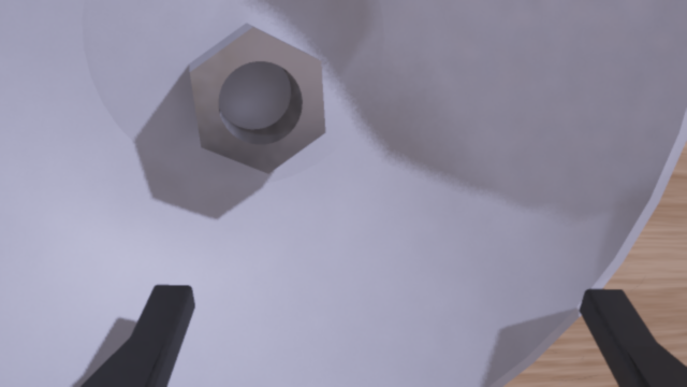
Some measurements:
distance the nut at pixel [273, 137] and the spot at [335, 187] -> Roughly 3.0 cm in a straight line.
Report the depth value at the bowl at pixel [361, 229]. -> It's roughly 16.4 cm from the lens.
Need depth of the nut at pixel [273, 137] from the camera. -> About 14.4 cm from the camera.
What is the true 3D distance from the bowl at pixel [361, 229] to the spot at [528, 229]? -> Best guess: 4.8 cm.
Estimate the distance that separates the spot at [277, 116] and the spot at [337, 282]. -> Straight line: 5.1 cm.
